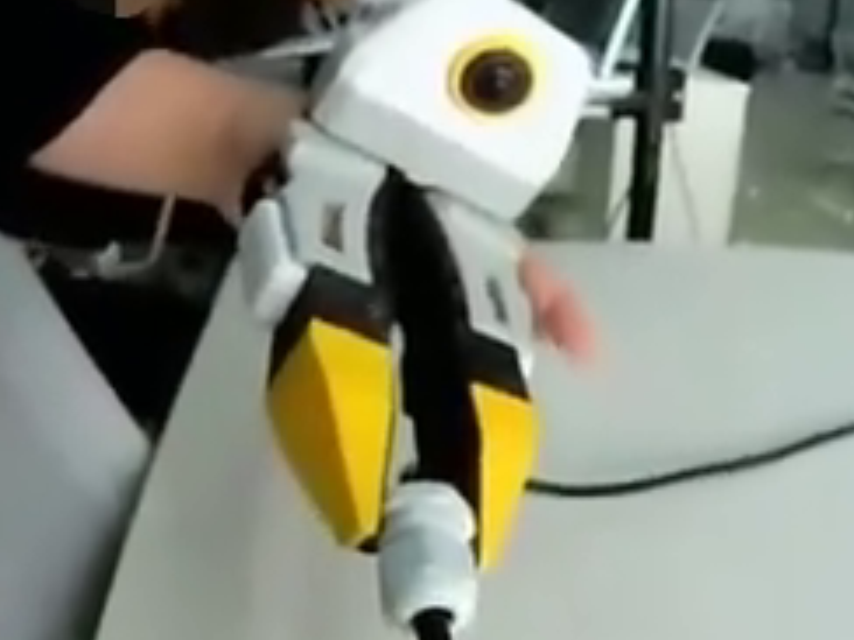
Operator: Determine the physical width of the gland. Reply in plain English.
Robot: 19 mm wide.
